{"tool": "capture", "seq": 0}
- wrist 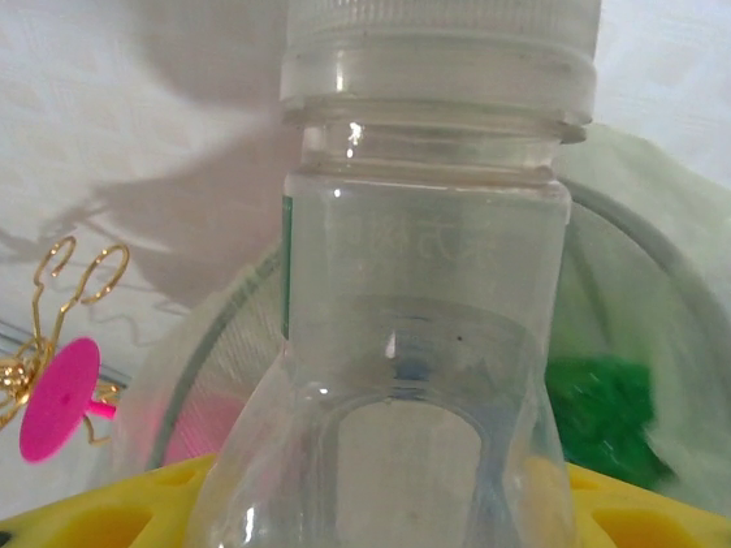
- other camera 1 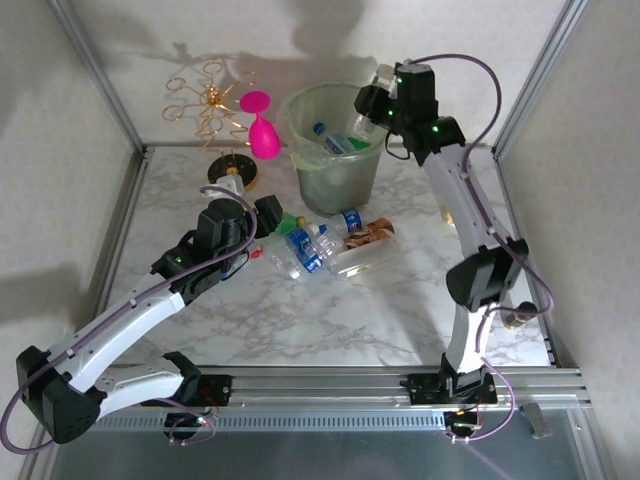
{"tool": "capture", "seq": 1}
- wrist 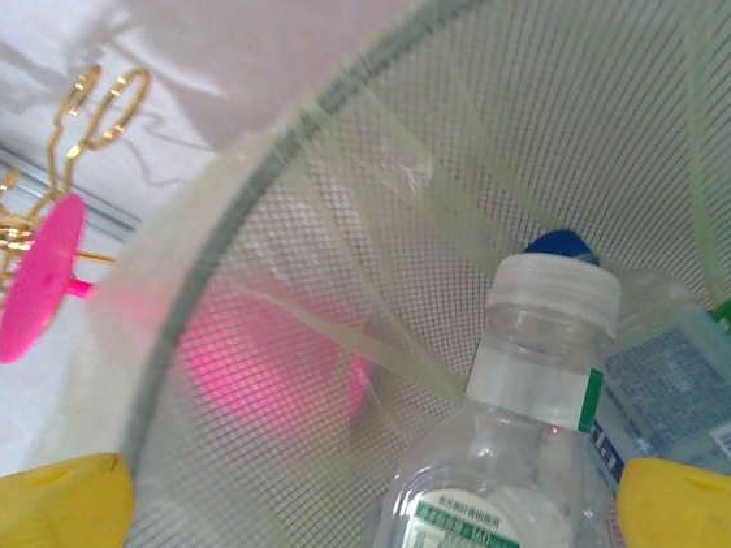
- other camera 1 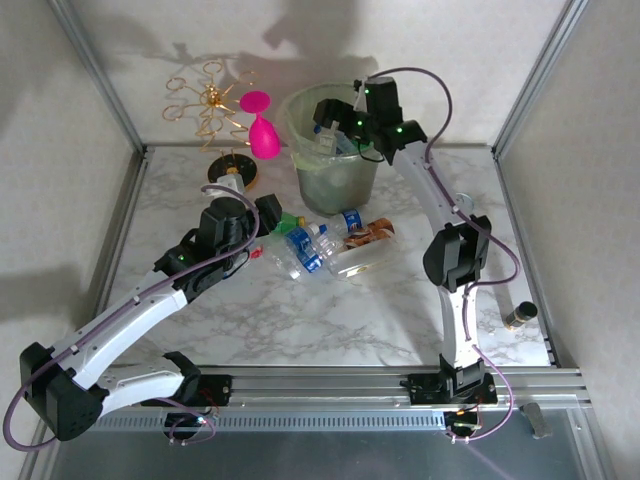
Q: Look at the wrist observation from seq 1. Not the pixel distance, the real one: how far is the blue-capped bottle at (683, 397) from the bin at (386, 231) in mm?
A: Around 117 millimeters, point to point.
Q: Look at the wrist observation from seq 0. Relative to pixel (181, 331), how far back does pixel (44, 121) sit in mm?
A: Approximately 63 millimeters.
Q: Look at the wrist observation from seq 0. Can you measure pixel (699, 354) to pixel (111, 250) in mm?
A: The distance is about 464 millimeters.
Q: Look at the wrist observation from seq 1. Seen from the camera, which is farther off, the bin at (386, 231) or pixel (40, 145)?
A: Pixel (40, 145), it's more distant.
